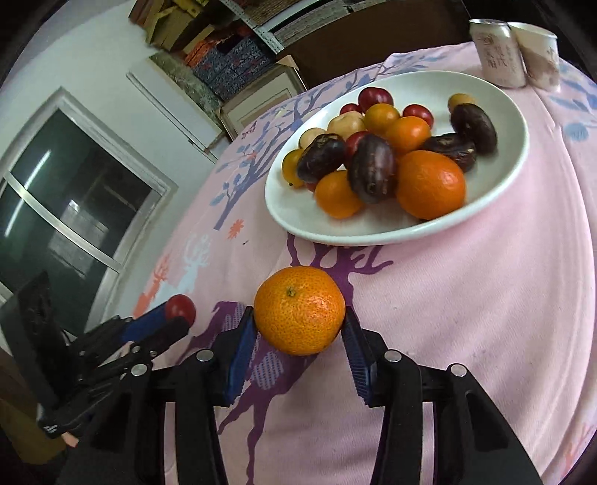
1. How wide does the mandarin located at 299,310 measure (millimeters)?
45
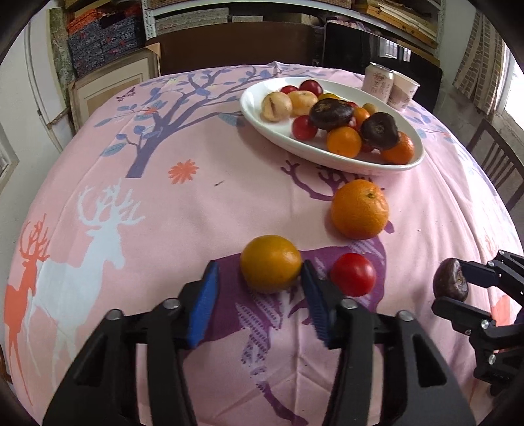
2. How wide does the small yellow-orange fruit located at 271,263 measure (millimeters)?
36
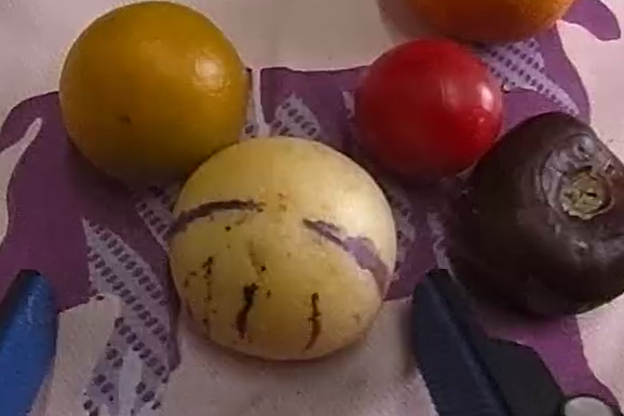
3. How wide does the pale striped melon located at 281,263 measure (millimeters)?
38
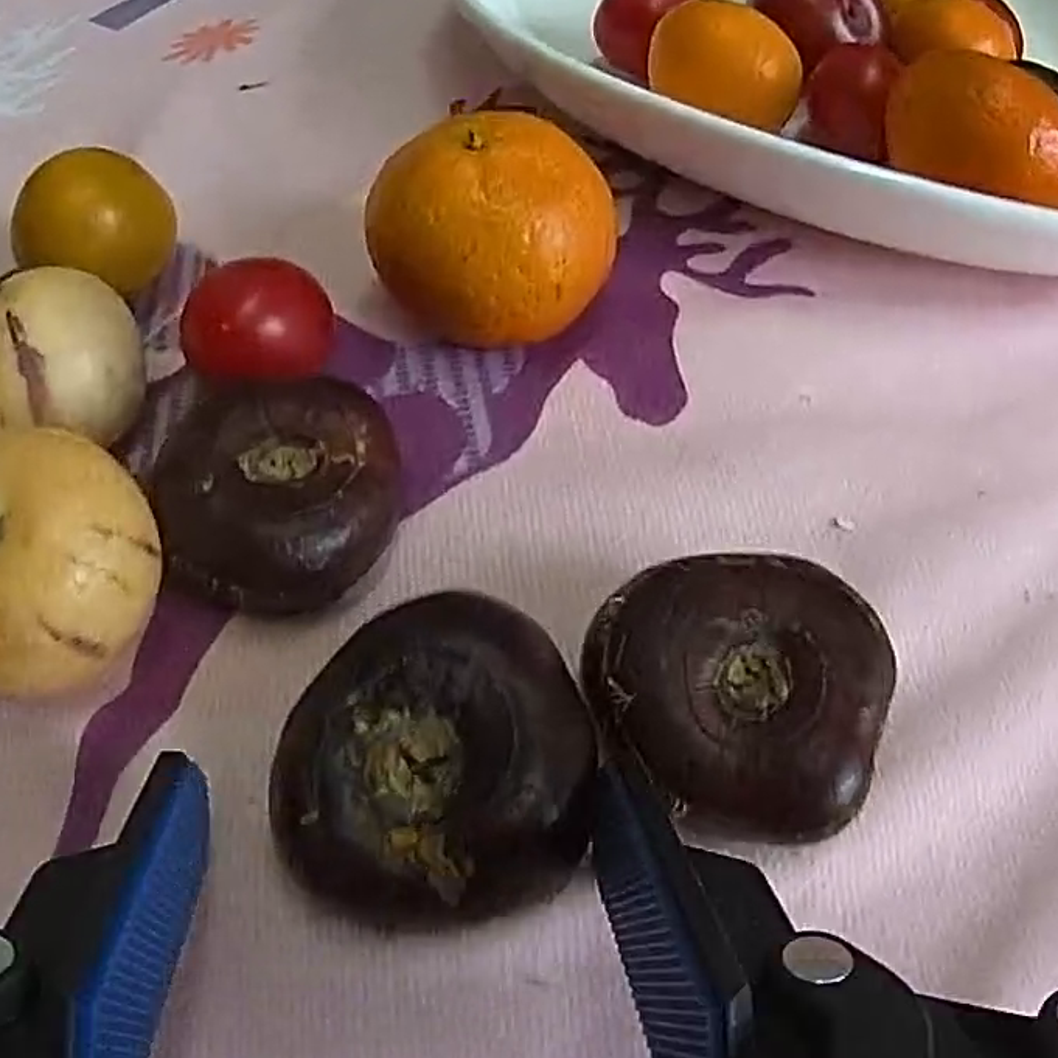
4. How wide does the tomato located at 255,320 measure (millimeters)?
28
